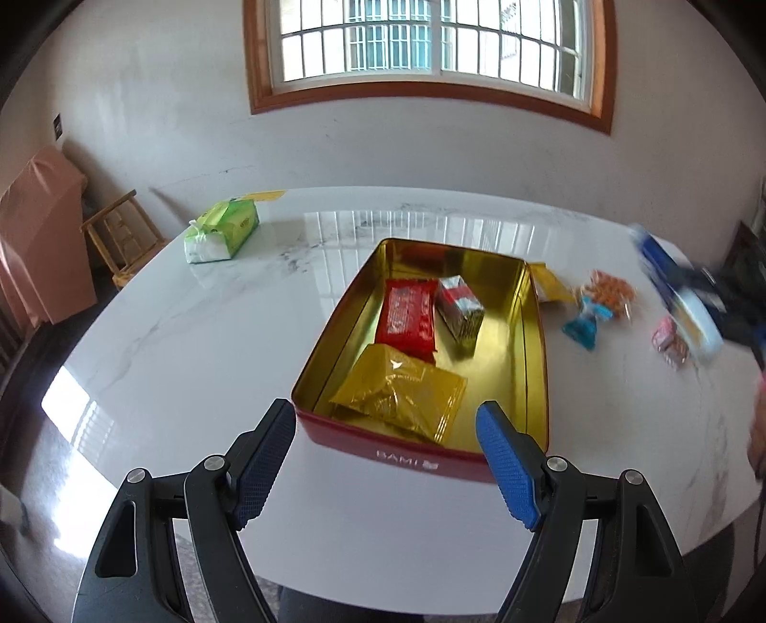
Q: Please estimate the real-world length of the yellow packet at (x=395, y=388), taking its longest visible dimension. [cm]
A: 9.4 centimeters.
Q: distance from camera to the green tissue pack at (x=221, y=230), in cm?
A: 39.8 centimeters.
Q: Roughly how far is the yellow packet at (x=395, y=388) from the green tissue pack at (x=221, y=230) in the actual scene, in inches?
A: 14.8 inches.
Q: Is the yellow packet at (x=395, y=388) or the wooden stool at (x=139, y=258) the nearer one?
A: The yellow packet.
